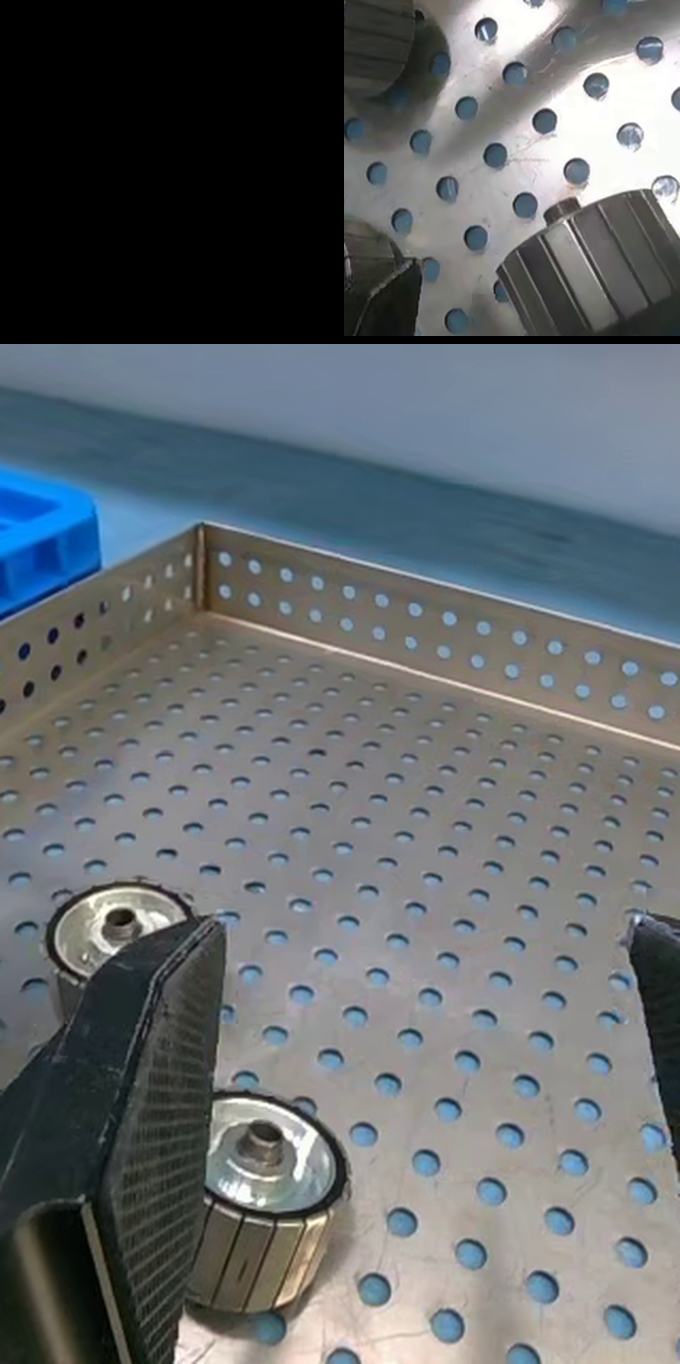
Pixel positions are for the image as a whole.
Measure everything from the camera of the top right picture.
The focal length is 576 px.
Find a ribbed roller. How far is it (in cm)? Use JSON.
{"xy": [598, 270], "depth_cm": 10.4}
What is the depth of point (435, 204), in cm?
14.8
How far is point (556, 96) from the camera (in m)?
0.141
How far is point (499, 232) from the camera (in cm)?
14.2
